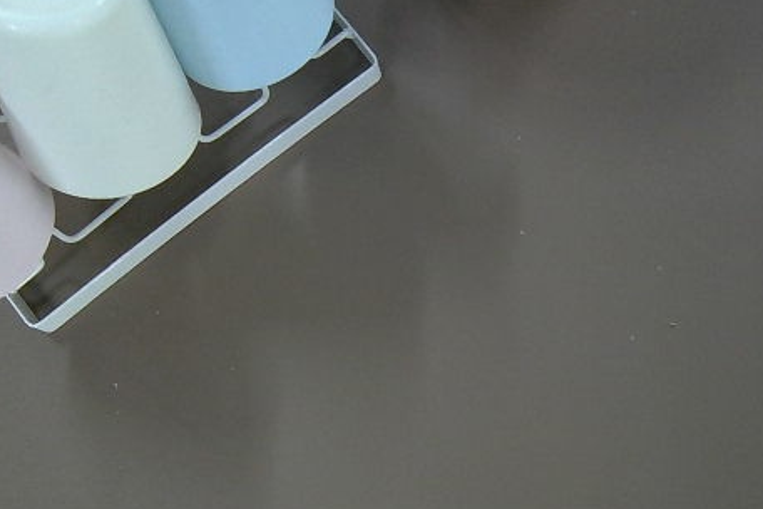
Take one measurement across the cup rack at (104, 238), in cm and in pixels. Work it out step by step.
Actual span: about 23.0 cm
Edge pixels: (9, 297), (355, 30)
Span in the image = sqrt((355 - 9)^2 + (297 - 30)^2) = 437 px
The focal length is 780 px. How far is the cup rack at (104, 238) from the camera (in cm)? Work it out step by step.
Depth = focal length * actual span / span in the image = 780 * 23.0 / 437 = 41.1 cm
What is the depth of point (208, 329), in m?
0.40
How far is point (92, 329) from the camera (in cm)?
40.6
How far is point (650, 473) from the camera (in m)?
0.38
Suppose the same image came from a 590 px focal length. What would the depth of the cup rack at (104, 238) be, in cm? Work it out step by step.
Depth = focal length * actual span / span in the image = 590 * 23.0 / 437 = 31.1 cm
